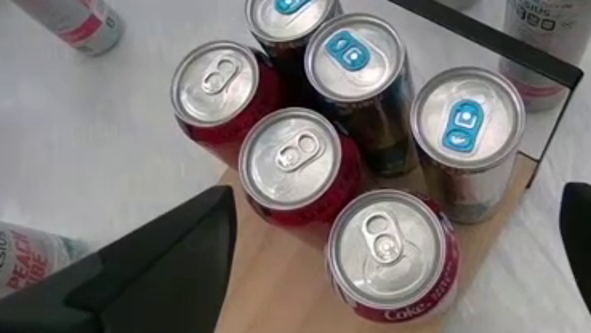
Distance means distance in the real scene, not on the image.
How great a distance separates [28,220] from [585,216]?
0.516 meters

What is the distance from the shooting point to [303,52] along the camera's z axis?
0.922 ft

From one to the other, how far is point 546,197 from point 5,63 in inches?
22.09

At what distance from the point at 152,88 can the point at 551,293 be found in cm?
39.4

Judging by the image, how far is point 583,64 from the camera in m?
0.399

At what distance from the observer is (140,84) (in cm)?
52.6

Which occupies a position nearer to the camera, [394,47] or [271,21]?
[394,47]

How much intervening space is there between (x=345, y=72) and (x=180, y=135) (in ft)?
0.878

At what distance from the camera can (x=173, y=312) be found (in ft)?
0.258

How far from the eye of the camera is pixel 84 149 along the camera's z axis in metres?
0.520

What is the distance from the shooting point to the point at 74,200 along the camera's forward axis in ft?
1.658

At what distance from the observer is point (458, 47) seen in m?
0.431

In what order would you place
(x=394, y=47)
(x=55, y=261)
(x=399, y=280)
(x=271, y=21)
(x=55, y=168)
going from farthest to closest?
(x=55, y=168) > (x=55, y=261) > (x=271, y=21) > (x=394, y=47) > (x=399, y=280)

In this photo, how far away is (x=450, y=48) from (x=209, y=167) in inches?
9.30

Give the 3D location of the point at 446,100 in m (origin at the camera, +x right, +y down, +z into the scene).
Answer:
(0.072, -0.032, 0.242)

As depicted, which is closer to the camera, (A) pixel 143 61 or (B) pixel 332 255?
(B) pixel 332 255

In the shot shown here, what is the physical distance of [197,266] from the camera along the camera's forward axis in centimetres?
8.6

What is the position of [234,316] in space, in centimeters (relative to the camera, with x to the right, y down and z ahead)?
(-4.1, 10.4, 37.8)

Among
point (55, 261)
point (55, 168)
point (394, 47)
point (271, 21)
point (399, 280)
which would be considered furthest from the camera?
point (55, 168)

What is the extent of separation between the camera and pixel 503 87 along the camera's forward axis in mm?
234

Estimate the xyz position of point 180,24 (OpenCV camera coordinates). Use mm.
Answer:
(-116, -145, 536)

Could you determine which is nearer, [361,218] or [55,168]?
[361,218]

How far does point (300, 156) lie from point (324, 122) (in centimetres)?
2.1
